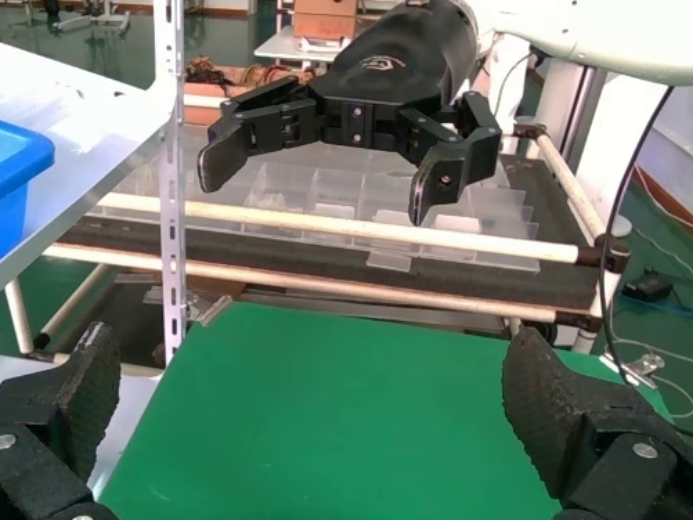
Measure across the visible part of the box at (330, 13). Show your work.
Real span: about 35.0 cm
Opposite edges: (295, 12), (356, 15)
Apparent span = sqrt((356 - 295)^2 + (15 - 12)^2) = 61 px
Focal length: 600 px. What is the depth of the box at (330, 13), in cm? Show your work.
Depth = focal length * real span / apparent span = 600 * 35.0 / 61 = 344.3 cm
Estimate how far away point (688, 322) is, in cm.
240.1
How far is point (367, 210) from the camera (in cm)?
104.6
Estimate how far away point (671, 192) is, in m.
3.26
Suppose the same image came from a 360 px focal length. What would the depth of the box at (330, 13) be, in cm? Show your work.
Depth = focal length * real span / apparent span = 360 * 35.0 / 61 = 206.6 cm
